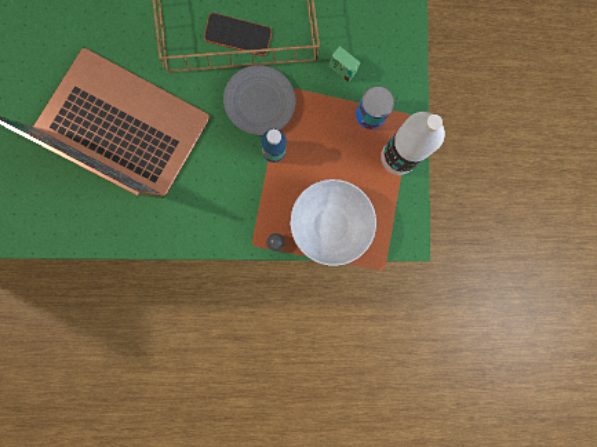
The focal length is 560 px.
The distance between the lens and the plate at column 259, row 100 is 1.35 m.
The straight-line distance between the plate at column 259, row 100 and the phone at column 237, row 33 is 0.17 m.
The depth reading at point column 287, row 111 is 1.34 m.
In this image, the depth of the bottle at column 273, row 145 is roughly 1.23 m.
